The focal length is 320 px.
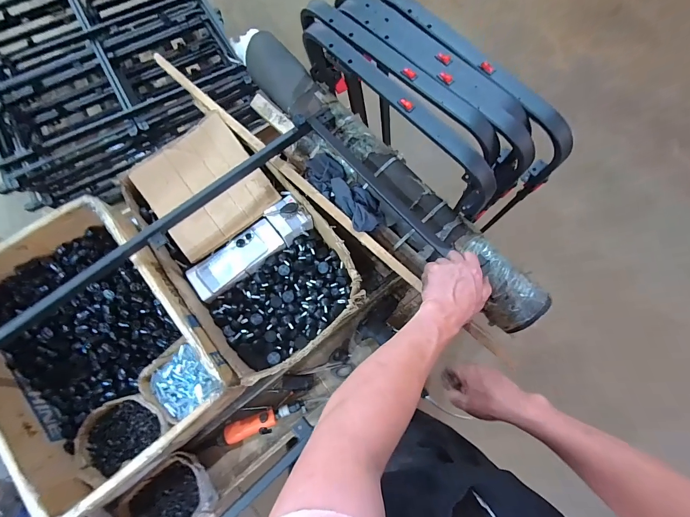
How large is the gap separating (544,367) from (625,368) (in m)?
0.32

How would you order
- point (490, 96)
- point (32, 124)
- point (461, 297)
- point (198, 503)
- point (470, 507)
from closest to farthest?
point (470, 507) < point (461, 297) < point (490, 96) < point (198, 503) < point (32, 124)

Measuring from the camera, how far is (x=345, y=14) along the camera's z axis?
0.59 m

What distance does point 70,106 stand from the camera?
4.957ft

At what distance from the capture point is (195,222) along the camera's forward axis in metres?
0.73

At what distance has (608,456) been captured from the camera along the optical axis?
392mm

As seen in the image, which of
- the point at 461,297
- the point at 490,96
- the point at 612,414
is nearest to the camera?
the point at 461,297

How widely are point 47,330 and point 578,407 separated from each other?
185.0 centimetres

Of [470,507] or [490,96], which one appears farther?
[490,96]

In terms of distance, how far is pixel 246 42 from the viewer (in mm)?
840

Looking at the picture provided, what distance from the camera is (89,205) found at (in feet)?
2.20

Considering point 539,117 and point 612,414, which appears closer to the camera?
point 539,117

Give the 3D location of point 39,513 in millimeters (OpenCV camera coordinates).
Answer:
(-493, 412, 516)

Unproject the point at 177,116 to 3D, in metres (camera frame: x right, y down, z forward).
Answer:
(-0.712, -0.602, 1.357)

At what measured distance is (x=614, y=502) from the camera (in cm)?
39.3

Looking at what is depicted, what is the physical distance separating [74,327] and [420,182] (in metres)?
0.81

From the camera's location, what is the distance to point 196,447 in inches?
28.25

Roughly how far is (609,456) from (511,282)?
30.3 cm

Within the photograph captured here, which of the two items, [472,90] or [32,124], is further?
[32,124]

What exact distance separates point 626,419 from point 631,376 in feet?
0.57

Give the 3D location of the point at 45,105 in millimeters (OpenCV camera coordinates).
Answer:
(-1377, -702, 1469)

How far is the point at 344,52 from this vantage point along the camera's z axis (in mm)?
573

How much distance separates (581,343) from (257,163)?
4.947 feet
